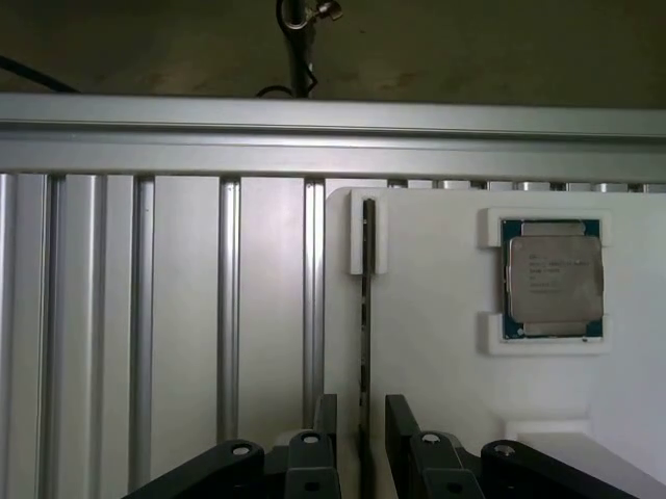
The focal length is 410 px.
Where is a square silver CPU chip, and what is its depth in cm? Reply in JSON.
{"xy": [554, 264], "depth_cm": 17.4}
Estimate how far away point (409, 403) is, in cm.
18.2
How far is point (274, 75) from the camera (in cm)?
105.0
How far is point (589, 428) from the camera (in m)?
0.18
